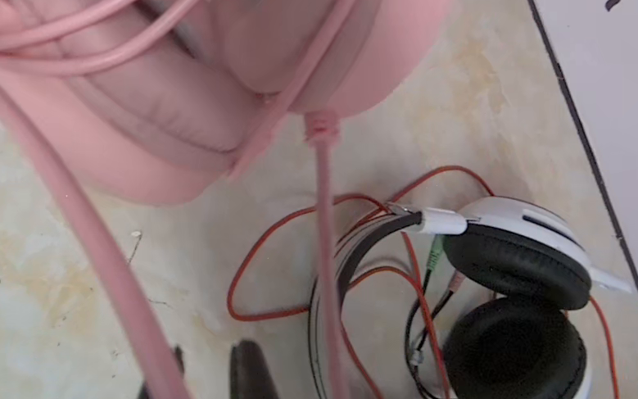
**Depth-wise, which is further back, the spot at pixel <523, 78> or the spot at pixel <40, 346>?**
The spot at pixel <523, 78> sits farther back.

**Tell me how far into the scene the spot at pixel <12, 286> sits, measured from the camera.**
30.1 centimeters, roughly.

**Could you estimate how far the spot at pixel <192, 270> is from the camera?**
It's roughly 37.3 centimeters from the lens.

**am i right that the spot at pixel <481, 210> is further from camera than the spot at pixel <506, 142>
Yes or no?**
No

**What is the Euclidean distance between the spot at pixel <523, 78> and the spot at pixel <493, 65>?**
Straight line: 4.8 centimeters.

**Work out how far the spot at pixel <493, 65> is from the camera's viewpoint.**
Approximately 56.5 centimeters.

